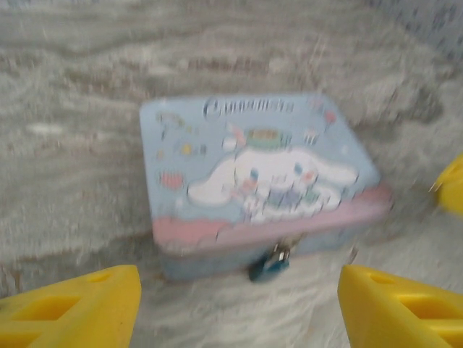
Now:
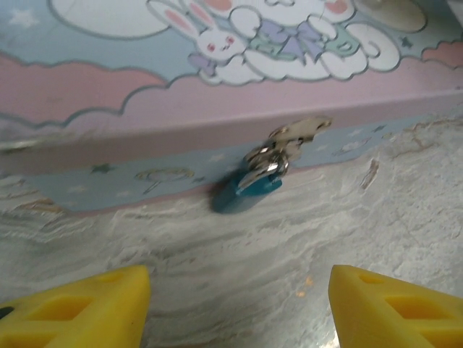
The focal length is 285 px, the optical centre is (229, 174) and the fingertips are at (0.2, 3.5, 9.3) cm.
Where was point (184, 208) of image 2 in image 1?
[232, 279]
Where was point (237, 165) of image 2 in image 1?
[261, 255]
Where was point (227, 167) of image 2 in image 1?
[256, 256]
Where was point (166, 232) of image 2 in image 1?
[222, 294]
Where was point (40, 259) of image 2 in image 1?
[157, 308]
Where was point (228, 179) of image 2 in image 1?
[257, 262]
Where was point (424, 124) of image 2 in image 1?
[391, 220]
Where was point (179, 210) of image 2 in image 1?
[229, 280]
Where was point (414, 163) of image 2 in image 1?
[385, 249]
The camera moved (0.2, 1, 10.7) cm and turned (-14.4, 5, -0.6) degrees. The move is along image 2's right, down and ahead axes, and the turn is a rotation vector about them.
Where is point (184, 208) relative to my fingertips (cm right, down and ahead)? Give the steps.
Match in image 1: (232, 279)
Lens distortion: small
Corrected for the turn = (232, 279) rotated by (14.4, -5, 0.6) degrees = (207, 203)
Disparity in x = 207 - 184 = 23 px
Pixels from centre = 207 - 229 = -22 px
Depth = (focal length × move right - pixels from centre × move ahead) / disparity = (285 × 0.2 - (-22) × 10.7) / 23 = (57 - (-235.4)) / 23 = 292.4 / 23 = 12.7 cm
Right of the camera = (x - centre x) × depth / focal length = (184 - 229) × 12.7 / 285 = -2.0 cm
Down from the camera = (y - centre y) × depth / focal length = (208 - 174) × 12.7 / 285 = 1.5 cm
Offset = (right, down, depth) - fingertips = (-2.0, 1.5, 12.7) - (0.2, 3.5, 9.3) = (-2.2, -2.0, 3.4) cm
Would closing now pinch that exact spot? no
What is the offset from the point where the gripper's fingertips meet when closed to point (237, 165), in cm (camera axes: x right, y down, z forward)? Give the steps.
Match in image 1: (261, 255)
Lens distortion: small, but the point shifts too little to triangulate reliably
Depth ≈ 11.0 cm
Right of the camera = (x - centre x) × depth / focal length = (237 - 229) × 11.0 / 285 = 0.3 cm
Down from the camera = (y - centre y) × depth / focal length = (165 - 174) × 11.0 / 285 = -0.3 cm
Offset = (right, down, depth) - fingertips = (0.3, -0.3, 11.0) - (0.2, 3.5, 9.3) = (0.1, -3.8, 1.7) cm
Would closing now pinch that exact spot? no
